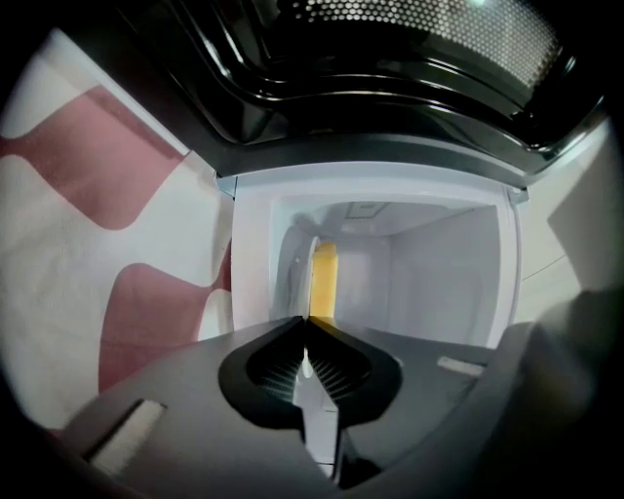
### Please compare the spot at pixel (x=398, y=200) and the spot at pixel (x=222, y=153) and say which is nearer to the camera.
the spot at pixel (x=222, y=153)

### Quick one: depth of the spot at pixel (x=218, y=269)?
0.101 meters

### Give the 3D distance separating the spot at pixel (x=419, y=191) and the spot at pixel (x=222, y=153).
0.121 meters

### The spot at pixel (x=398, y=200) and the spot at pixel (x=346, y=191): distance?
0.041 meters

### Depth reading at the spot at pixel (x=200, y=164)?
0.077 meters

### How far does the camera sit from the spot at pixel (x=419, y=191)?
0.081 meters

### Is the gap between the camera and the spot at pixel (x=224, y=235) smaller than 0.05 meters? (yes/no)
no

